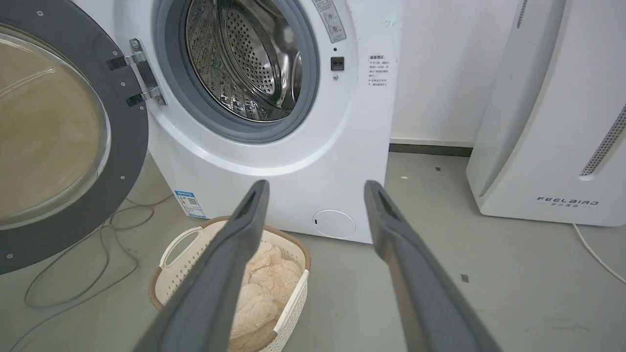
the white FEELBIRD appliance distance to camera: 513 mm
